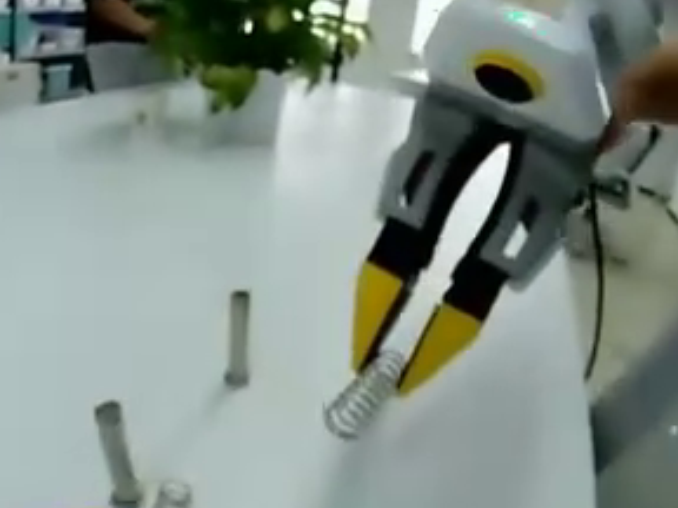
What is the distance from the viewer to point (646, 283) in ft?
8.33

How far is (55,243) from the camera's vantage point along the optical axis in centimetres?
41.2

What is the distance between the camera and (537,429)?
0.27 metres

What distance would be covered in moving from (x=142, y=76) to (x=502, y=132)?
1.36m

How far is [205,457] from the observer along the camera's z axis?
225mm

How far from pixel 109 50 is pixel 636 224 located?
12.967ft

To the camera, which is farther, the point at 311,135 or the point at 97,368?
the point at 311,135

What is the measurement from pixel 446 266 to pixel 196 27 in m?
0.55

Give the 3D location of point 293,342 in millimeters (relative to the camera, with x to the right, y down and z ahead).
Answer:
(-31, 58, 326)

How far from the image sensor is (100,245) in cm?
41.9

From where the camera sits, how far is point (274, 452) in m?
0.24

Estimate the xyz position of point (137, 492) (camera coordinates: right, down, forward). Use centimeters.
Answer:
(-9.0, 10.4, 18.9)

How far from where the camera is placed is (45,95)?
419.7 centimetres

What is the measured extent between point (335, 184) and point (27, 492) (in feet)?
1.76

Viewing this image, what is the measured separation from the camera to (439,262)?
47.4cm

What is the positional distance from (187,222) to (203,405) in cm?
26.8

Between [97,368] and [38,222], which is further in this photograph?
[38,222]

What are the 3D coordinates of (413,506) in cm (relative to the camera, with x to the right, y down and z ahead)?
(3.5, 11.9, 21.3)

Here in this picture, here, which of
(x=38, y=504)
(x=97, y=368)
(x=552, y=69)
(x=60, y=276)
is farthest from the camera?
(x=60, y=276)

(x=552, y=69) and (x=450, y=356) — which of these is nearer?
(x=552, y=69)

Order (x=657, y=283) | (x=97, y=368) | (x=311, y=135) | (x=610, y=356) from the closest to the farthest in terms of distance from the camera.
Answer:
(x=97, y=368) → (x=311, y=135) → (x=610, y=356) → (x=657, y=283)

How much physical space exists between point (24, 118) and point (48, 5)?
4.20m

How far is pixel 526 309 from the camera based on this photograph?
0.41 metres
